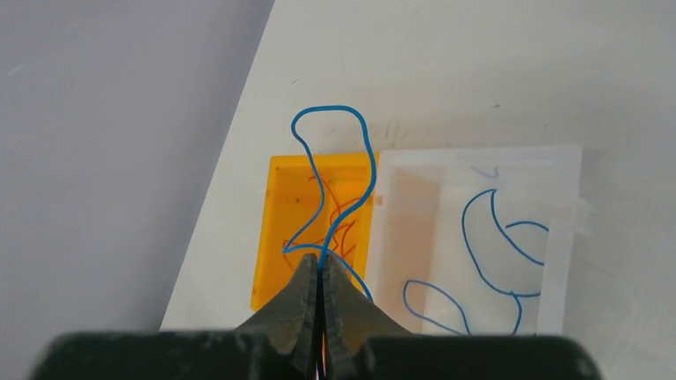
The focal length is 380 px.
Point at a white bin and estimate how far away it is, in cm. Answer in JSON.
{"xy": [434, 200], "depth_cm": 30.6}
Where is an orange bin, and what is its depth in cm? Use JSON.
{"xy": [292, 193], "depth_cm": 35.2}
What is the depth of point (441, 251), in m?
0.305
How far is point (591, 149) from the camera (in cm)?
24.5
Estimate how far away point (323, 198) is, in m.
0.381
